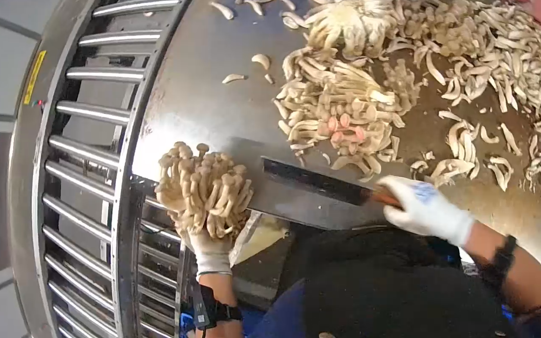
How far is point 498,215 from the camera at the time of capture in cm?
47.1

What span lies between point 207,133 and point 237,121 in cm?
7.9

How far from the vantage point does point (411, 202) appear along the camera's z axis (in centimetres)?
33.4

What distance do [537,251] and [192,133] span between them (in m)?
1.03

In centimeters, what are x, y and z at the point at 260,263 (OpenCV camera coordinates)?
(-6.7, 53.1, 141.4)

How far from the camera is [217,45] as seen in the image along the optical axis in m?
0.59

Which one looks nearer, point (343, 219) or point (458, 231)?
point (458, 231)

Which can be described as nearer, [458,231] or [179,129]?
[458,231]

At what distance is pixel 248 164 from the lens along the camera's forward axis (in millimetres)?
579

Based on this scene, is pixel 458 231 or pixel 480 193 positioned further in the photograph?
pixel 480 193

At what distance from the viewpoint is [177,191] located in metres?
0.44

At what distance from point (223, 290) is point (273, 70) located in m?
0.46

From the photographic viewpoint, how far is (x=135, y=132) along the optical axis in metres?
0.63

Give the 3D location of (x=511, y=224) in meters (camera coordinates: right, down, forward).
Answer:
(0.635, 0.130, 0.458)

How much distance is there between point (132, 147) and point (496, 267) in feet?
2.65

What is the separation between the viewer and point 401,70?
462 mm

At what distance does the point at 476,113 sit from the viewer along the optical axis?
18.97 inches

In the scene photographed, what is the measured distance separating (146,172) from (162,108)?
16.6cm

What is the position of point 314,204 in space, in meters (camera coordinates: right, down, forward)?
(0.093, 0.076, 0.547)

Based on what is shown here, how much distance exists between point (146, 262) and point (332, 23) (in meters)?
1.71

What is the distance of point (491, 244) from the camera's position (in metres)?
0.25
